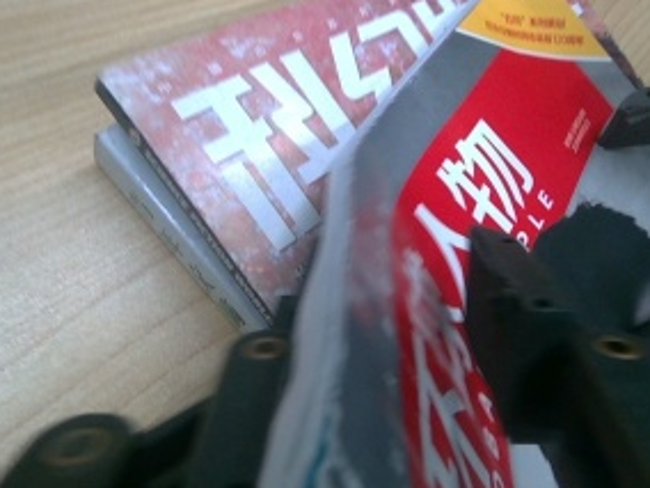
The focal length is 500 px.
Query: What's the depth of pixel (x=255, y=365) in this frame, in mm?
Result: Approximately 68 millimeters.
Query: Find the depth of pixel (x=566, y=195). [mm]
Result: I'd say 156 millimeters.
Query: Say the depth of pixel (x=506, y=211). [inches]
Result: Depth: 5.3 inches.
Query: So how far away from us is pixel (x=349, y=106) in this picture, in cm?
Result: 13.2 centimeters from the camera.
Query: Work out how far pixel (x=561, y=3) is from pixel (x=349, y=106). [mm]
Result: That's roughly 112 millimeters.
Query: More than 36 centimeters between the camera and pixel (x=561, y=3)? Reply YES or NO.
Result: NO
